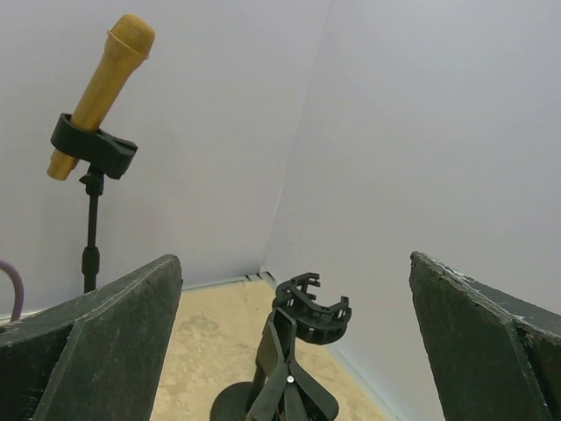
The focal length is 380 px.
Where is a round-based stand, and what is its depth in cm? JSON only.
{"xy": [229, 403], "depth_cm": 53.8}
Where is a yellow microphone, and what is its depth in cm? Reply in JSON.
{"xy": [131, 35], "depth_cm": 43.3}
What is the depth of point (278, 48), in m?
0.704
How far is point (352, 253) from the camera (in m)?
0.699
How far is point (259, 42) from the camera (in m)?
0.678
